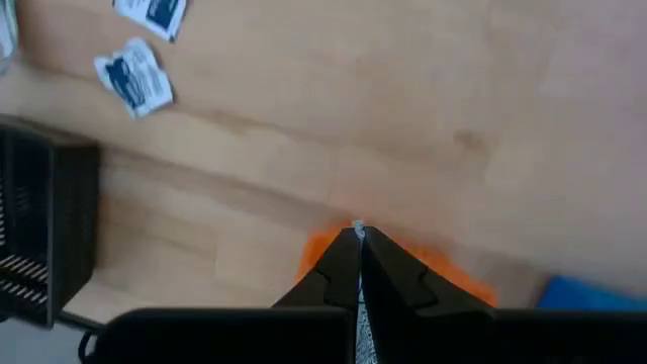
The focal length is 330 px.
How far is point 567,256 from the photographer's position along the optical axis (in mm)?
225

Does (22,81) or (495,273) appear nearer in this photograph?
(495,273)

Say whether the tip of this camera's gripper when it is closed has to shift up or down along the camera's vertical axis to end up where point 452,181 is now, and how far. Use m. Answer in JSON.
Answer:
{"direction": "up", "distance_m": 0.020}

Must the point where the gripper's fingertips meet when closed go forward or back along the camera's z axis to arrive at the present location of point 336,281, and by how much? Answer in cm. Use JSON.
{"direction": "back", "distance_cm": 4.2}

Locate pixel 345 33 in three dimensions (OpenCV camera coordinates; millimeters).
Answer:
(13, -97, 213)

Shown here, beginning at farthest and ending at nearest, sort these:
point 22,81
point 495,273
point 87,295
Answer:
point 87,295
point 22,81
point 495,273

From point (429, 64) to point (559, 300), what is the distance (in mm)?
176

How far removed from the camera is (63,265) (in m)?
0.249

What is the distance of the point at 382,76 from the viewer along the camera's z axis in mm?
216

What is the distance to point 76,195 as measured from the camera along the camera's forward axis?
248mm

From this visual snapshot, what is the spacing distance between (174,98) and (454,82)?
0.197 metres

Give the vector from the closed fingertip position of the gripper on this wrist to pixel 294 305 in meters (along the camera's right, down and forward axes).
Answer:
(-0.016, 0.003, -0.051)

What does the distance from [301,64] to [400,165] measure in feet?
0.317

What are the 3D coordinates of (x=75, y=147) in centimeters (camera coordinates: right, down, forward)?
(-18.2, -2.7, 23.8)

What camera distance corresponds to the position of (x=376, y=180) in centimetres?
23.4

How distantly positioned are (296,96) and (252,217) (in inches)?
3.92

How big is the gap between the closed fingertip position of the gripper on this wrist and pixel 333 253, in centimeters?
2.7

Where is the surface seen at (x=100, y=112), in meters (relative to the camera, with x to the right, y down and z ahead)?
(-0.176, -0.056, 0.256)

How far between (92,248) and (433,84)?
306 mm

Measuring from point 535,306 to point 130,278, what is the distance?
13.12 inches

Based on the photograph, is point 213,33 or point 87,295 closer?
point 213,33

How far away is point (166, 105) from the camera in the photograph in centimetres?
24.5

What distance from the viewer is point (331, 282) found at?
6.7 centimetres

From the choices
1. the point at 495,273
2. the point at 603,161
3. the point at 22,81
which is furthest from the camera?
the point at 22,81

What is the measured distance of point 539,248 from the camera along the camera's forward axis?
0.227 metres

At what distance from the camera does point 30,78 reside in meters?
0.258

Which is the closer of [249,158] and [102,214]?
[249,158]
